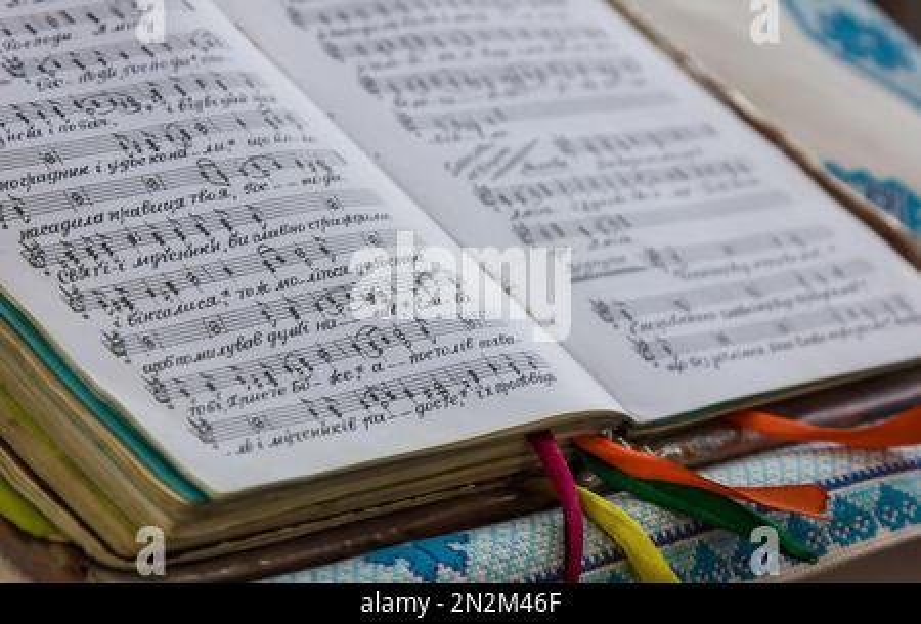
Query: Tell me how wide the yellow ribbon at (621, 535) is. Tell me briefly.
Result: Edge to edge, the yellow ribbon at (621, 535) spans 0.011 m.
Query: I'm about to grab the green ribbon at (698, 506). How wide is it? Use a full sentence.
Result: To grasp the green ribbon at (698, 506), the gripper must open about 0.011 m.
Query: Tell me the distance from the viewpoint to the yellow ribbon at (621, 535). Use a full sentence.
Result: The scene depth at the yellow ribbon at (621, 535) is 0.856 m.
